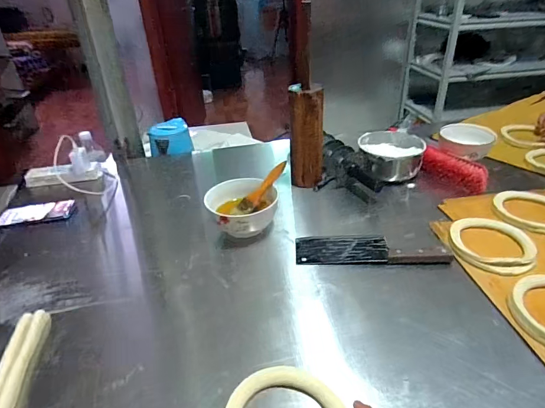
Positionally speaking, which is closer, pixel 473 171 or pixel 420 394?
pixel 420 394

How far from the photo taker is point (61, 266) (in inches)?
28.71

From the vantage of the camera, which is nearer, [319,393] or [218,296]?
[319,393]

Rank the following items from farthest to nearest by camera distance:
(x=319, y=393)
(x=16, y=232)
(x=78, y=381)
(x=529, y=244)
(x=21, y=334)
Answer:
(x=16, y=232) > (x=529, y=244) > (x=21, y=334) > (x=78, y=381) > (x=319, y=393)

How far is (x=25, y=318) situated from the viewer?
590 mm

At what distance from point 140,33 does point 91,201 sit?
1893 mm

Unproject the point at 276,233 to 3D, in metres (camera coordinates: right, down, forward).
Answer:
(0.009, 0.063, 0.777)

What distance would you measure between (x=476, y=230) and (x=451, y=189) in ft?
0.661

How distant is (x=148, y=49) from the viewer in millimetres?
2537

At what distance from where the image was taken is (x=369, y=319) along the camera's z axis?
0.586m

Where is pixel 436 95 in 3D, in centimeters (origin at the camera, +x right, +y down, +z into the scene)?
(117.9, -78.0, 258.5)

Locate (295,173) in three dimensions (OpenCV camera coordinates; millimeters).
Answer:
(60, -77, 926)

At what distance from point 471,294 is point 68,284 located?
0.713 meters

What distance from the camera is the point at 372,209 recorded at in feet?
2.851

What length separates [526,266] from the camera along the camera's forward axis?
0.630 m

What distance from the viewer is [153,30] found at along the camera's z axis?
8.322 feet

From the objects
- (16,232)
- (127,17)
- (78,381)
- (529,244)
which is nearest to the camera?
(78,381)

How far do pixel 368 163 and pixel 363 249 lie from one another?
0.312 metres

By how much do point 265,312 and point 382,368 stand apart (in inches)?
7.68

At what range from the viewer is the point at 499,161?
1033mm

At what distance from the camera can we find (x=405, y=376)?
49.4 cm

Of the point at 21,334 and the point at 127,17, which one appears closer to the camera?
the point at 21,334

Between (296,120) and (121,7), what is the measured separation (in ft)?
6.669
